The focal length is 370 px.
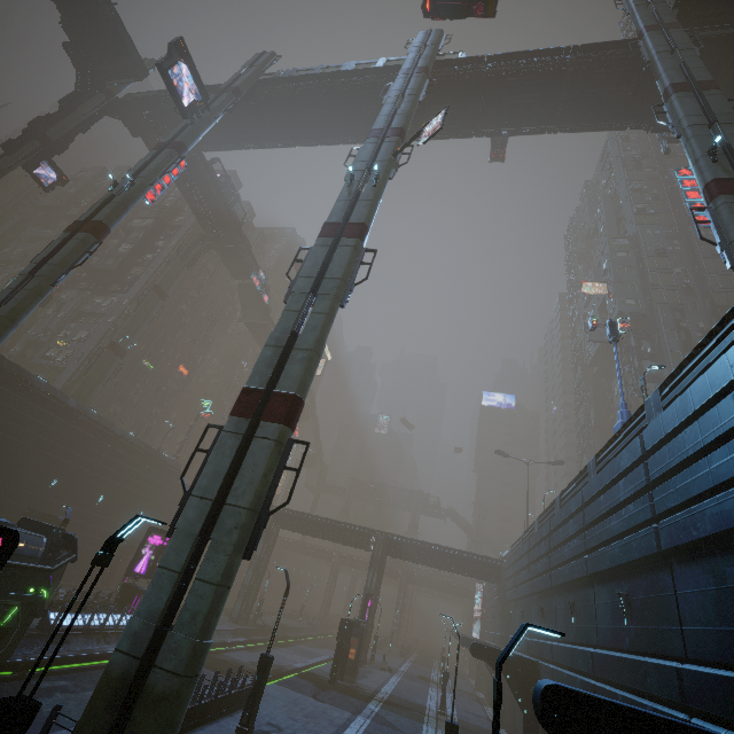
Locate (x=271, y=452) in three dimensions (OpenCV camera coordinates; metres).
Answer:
(-2.81, 2.51, 10.77)

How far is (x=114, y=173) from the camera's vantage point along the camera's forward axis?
226 ft

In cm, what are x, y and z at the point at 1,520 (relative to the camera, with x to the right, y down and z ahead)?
(-1451, 608, 1458)

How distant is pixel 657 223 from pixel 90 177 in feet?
315

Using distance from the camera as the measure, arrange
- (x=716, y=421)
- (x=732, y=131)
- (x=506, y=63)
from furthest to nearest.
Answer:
(x=506, y=63) > (x=732, y=131) > (x=716, y=421)

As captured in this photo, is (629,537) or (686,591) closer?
(686,591)

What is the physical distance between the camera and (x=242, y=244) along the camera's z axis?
167ft

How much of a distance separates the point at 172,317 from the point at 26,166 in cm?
2581

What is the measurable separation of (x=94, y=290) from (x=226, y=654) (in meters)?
47.7

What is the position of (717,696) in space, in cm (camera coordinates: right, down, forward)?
(698, 657, 732)

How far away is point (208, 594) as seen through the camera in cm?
893

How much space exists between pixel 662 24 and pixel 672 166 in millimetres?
45220

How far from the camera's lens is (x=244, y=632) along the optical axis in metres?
37.7

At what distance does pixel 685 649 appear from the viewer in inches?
346

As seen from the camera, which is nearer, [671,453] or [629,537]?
[671,453]

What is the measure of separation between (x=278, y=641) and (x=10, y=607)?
3515 cm

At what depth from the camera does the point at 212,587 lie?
9.00m

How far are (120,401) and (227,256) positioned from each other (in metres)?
24.4

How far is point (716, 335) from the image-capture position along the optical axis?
956cm

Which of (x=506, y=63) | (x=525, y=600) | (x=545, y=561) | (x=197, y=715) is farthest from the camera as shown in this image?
(x=506, y=63)

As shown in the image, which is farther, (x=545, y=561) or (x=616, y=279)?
(x=616, y=279)

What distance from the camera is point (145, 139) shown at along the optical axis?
39938mm

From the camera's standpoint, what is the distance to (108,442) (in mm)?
37156
